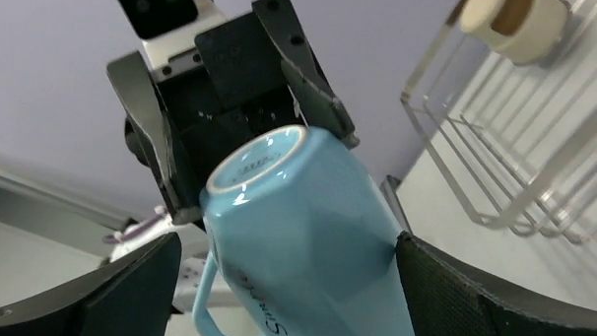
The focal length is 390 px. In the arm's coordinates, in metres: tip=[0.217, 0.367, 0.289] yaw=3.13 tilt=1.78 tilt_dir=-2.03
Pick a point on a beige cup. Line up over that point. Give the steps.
Beige cup: pixel (513, 5)
Going straight down, the gripper lands at: (286, 233)
Gap right in the picture ≈ 0.188 m
Gap up in the picture ≈ 0.303 m
Picture right, in the arm's axes = (cos(yaw), sin(yaw)) = (cos(3.13), sin(3.13)) = (-1.000, 0.012)
Picture up, in the arm's axes = (-sin(yaw), cos(yaw)) = (-0.012, -1.000)
Move = gap right × picture right + gap up × picture up = 0.188 × (-1.000, 0.012) + 0.303 × (-0.012, -1.000) = (-0.192, -0.301) m
Goal = tip + move = (0.217, 0.367) + (-0.192, -0.301) = (0.025, 0.066) m
Distance to move = √((-0.192)² + (-0.301)²) = 0.357 m
Lined up already (within 0.02 m)? 0.357 ≥ 0.02, so no
